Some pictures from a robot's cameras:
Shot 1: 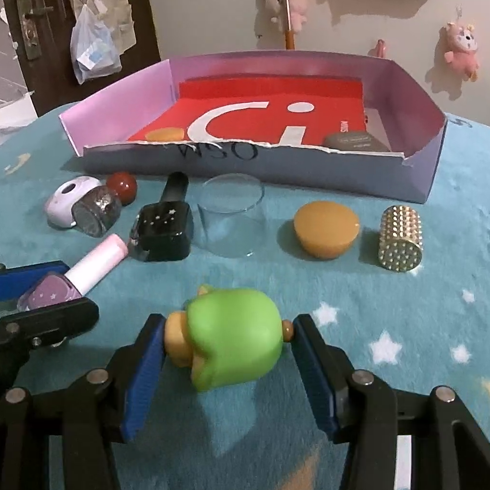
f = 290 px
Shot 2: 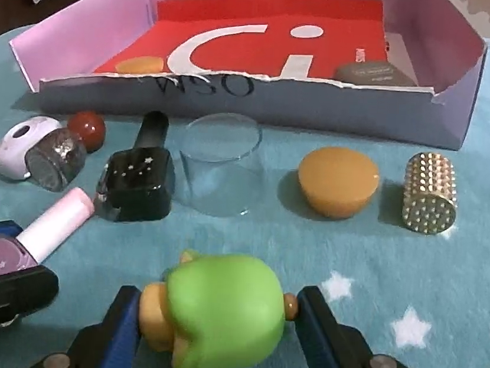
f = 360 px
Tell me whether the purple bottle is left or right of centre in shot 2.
left
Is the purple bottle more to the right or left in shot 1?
left
